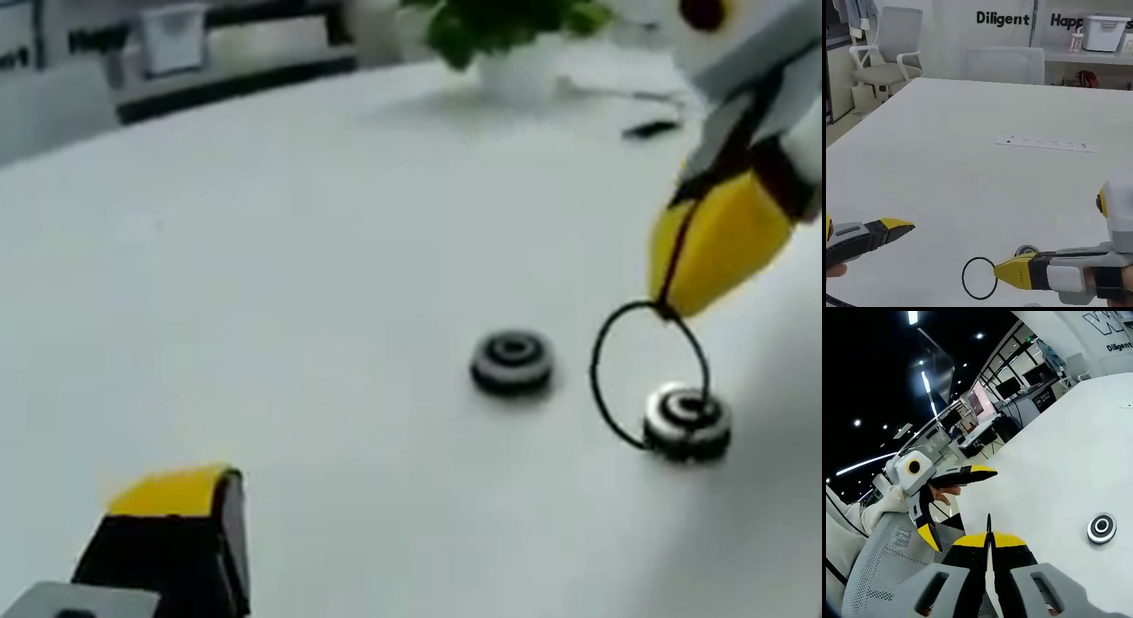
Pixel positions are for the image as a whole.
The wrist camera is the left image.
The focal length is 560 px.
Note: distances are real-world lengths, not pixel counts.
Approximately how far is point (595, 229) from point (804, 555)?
330 millimetres

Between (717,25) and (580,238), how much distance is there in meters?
0.262

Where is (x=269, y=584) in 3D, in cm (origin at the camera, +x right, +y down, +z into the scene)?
(-6.2, 11.1, 20.5)

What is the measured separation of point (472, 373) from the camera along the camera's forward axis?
29.8 cm

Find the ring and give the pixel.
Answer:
[626,366]

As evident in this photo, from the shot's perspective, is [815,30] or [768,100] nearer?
[815,30]

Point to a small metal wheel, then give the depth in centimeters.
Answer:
(687, 422), 23.1 centimeters

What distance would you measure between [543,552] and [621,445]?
0.234 feet

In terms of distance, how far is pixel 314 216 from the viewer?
1.727 ft

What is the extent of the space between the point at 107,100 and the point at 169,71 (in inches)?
47.62

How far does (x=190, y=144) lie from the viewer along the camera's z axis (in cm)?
81.1

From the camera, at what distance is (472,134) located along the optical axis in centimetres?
75.6

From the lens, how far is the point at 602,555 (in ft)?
0.658

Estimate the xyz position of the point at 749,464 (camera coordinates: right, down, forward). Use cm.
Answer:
(15.0, 8.0, 22.2)

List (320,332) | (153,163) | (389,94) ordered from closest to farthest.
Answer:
(320,332) < (153,163) < (389,94)

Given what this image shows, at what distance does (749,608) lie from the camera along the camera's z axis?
163 millimetres

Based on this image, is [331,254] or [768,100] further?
[331,254]

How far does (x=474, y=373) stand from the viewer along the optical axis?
29.5 centimetres

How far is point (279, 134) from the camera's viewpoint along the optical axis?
82.3cm
